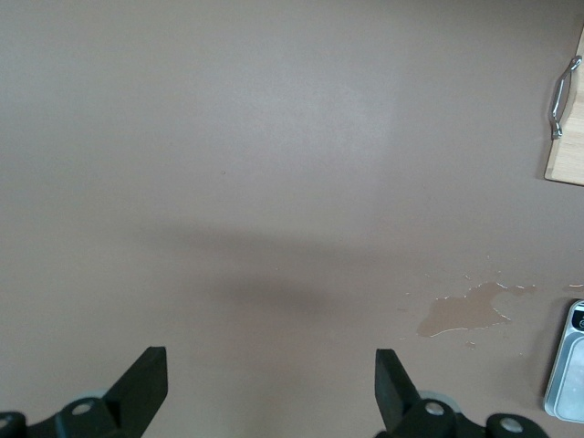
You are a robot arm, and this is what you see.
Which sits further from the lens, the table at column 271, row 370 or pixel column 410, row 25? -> the table at column 271, row 370
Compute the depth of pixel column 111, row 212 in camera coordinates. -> 0.541 meters
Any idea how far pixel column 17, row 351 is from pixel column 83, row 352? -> 0.106 meters
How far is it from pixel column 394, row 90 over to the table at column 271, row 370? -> 0.480 meters
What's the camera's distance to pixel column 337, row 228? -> 0.547 meters
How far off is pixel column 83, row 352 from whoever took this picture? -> 0.576 meters
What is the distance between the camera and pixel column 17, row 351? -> 0.575 meters
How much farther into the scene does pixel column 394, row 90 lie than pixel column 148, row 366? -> 0.382 meters
